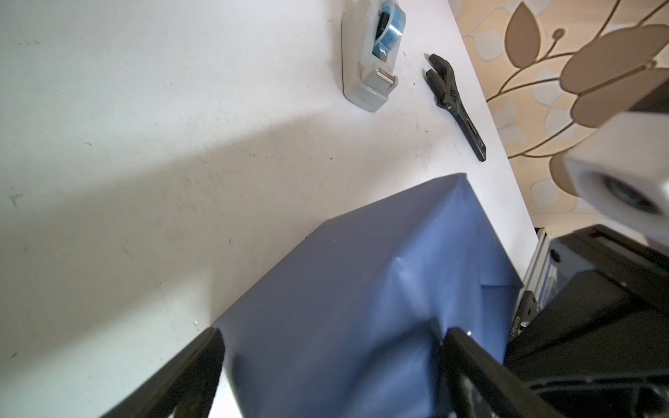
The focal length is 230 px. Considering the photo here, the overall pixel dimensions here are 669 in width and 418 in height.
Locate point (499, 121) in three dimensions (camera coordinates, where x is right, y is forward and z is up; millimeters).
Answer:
(402, 563, 197)

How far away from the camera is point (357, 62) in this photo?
25.3 centimetres

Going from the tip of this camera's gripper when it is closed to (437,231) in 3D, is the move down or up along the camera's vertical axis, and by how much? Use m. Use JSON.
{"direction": "up", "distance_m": 0.042}

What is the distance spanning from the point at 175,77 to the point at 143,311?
154 mm

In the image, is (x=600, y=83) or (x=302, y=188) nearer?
(x=302, y=188)

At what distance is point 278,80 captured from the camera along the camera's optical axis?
0.222m

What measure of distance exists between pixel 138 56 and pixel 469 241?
0.237 m

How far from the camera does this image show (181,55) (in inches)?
7.00

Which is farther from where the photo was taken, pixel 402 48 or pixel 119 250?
pixel 402 48

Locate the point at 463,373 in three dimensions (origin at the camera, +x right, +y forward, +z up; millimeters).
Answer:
(45, 80, -53)

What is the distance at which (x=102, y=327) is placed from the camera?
131 millimetres

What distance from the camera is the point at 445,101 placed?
14.82 inches

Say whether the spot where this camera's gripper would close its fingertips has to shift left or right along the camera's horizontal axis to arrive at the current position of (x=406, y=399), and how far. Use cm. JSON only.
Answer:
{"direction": "right", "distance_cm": 2.4}

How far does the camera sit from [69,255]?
0.422 feet

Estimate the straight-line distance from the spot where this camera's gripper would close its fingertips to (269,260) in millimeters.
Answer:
108

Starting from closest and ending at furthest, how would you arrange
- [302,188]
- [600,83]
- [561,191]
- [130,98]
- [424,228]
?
[424,228] → [130,98] → [302,188] → [600,83] → [561,191]

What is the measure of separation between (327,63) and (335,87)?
1.05 inches

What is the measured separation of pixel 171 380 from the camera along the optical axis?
0.217ft

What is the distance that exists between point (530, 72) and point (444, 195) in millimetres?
592

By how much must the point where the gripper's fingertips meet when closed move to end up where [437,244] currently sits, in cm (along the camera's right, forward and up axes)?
(4.5, 0.5, 3.7)

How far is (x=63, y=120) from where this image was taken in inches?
5.35

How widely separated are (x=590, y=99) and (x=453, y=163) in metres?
0.335

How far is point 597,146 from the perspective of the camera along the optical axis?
84mm

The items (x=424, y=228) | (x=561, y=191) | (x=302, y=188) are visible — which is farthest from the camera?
(x=561, y=191)

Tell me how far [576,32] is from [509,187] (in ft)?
0.926

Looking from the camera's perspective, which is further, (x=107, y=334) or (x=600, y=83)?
(x=600, y=83)

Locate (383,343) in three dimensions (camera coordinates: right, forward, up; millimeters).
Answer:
(16, 75, -40)
